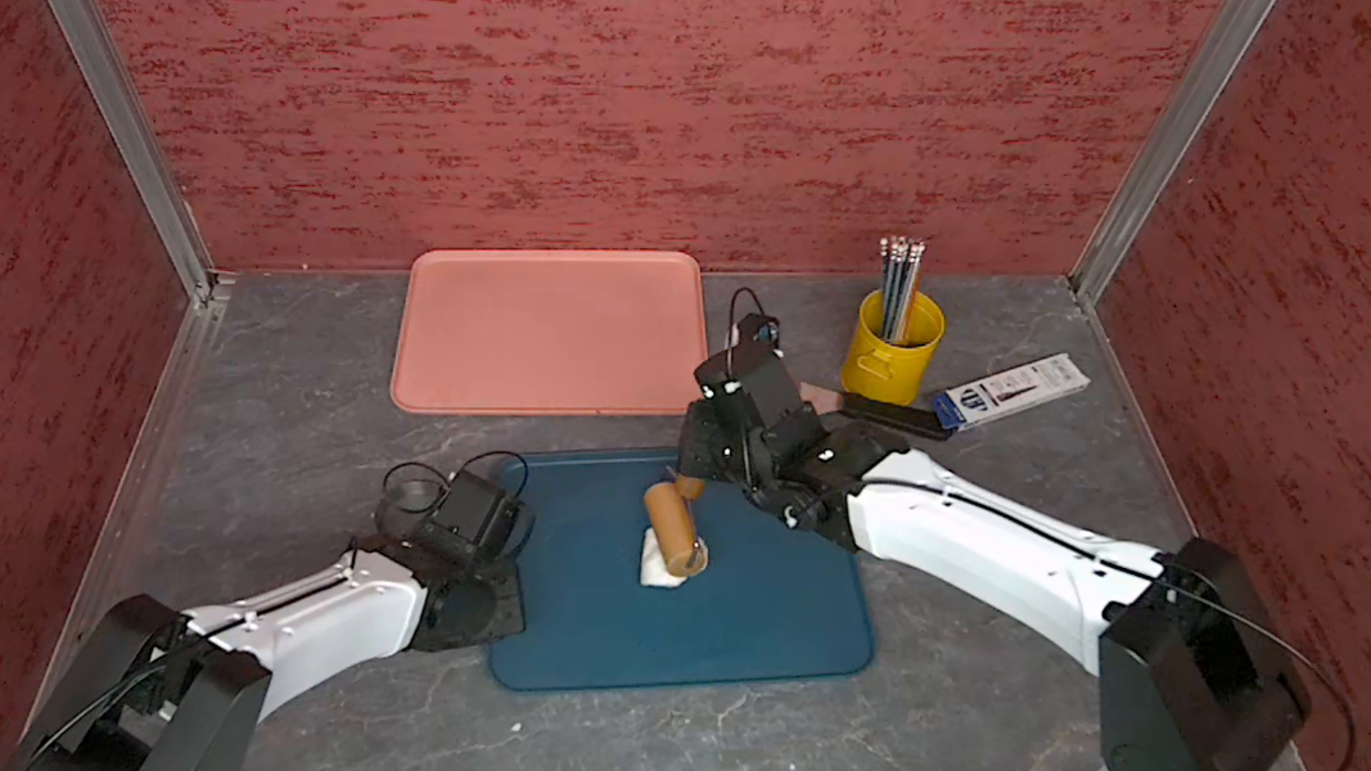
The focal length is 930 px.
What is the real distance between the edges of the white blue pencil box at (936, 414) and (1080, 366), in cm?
19.7
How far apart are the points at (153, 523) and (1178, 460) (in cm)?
117.2
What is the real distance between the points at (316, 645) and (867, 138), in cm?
85.6
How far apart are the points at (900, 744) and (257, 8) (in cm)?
97.0
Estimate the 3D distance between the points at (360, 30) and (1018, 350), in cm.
86.3
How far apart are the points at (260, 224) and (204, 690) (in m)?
0.864
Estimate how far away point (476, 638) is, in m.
0.827
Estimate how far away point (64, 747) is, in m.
0.455
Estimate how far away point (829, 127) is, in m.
1.093
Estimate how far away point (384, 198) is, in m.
1.181
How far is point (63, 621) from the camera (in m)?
0.977
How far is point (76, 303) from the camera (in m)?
0.993
